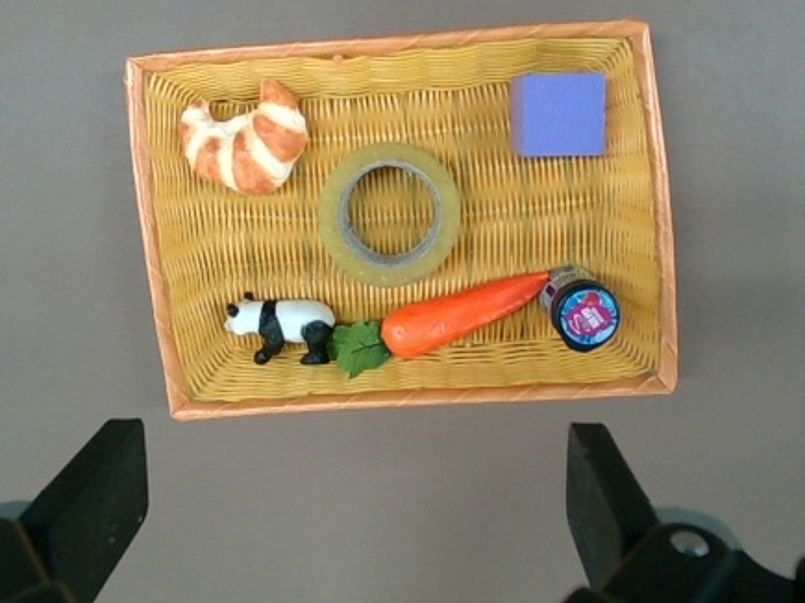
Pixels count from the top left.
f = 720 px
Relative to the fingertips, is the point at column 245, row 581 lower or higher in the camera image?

In the camera image, the point at column 245, row 581 appears lower than the fingertips.

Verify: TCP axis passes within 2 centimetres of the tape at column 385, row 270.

no

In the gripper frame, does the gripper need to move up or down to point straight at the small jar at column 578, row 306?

In the gripper frame, pointing straight at the small jar at column 578, row 306 requires the gripper to move down.

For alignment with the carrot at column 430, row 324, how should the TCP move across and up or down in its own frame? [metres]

To center the carrot at column 430, row 324 on the tool axis, the gripper moves 0.032 metres right and 0.078 metres down.

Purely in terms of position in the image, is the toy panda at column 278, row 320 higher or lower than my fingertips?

In the image, the toy panda at column 278, row 320 appears higher than the fingertips.

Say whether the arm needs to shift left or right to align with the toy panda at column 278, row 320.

Going by the photo, left.

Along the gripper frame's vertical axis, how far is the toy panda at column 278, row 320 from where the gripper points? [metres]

The TCP, moving up or down in the gripper's own frame to center on the toy panda at column 278, row 320, needs to go 0.077 metres down.

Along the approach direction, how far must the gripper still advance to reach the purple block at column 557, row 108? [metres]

Around 0.376 metres forward.

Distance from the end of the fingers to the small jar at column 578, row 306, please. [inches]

Approximately 14.8 inches.

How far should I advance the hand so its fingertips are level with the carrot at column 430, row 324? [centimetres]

40.8 centimetres more.

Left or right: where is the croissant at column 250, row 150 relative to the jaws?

Should be left.

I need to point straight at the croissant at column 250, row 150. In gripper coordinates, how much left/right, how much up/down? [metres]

It's 0.107 metres left and 0.062 metres up in the gripper's frame.

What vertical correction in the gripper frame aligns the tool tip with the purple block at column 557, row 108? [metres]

It's 0.094 metres up in the gripper's frame.

